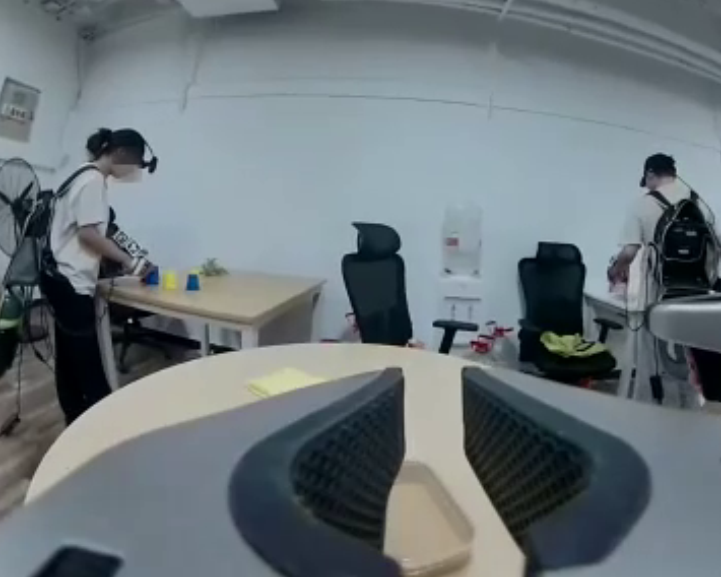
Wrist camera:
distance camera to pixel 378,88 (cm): 195
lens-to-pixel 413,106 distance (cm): 192
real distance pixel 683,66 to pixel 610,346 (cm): 235
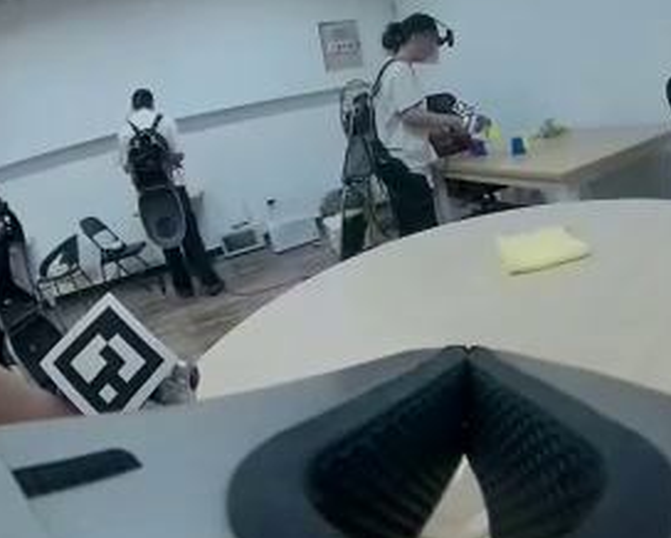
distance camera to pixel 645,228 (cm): 51
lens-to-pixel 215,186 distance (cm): 390
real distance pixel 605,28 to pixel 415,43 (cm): 112
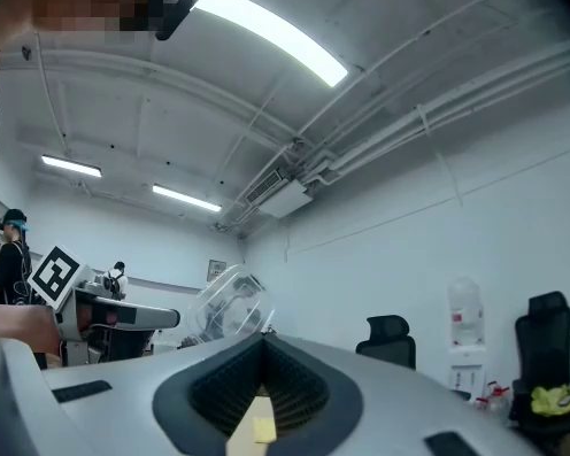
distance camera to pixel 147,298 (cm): 273
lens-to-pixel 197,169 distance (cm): 282
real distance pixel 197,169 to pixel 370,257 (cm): 302
